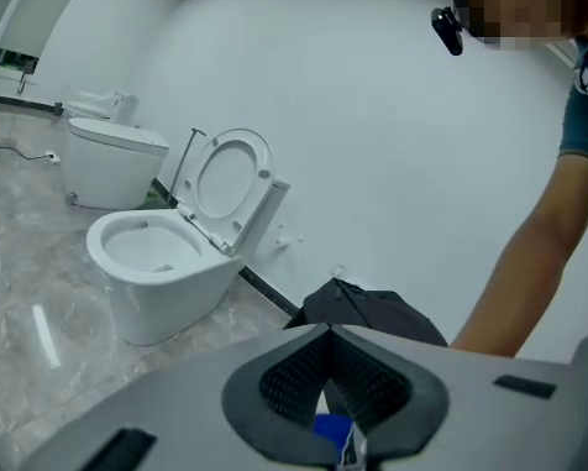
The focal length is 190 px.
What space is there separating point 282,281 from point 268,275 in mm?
100

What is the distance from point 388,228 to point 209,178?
0.839 m

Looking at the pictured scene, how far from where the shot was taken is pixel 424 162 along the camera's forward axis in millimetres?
743

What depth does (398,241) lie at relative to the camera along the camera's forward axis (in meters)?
0.840

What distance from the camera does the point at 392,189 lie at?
826mm

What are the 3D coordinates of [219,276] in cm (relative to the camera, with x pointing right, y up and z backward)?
(-29.4, -15.8, -71.9)

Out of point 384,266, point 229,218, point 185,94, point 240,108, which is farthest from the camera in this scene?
point 185,94

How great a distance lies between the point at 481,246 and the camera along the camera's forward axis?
65.4 cm

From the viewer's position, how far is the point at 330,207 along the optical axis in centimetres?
97.3

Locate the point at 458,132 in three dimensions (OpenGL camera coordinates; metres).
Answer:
(0.809, 0.527, -0.644)

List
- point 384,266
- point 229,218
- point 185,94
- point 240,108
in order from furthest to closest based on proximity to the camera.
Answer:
point 185,94 > point 240,108 > point 384,266 > point 229,218

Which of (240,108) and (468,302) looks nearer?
(468,302)

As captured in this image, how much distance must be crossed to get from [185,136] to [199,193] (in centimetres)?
109.1

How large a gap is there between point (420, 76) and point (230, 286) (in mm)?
1654

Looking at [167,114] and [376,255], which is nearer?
[376,255]

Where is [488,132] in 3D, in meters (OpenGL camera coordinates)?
(0.971, 0.538, -0.568)

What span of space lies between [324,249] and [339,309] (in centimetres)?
67.5

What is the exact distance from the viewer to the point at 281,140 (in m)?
1.054

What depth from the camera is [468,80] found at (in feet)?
1.836

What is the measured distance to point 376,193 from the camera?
0.863 meters

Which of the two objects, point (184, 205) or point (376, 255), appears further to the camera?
point (376, 255)

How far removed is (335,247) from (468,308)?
819mm

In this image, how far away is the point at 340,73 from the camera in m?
0.860
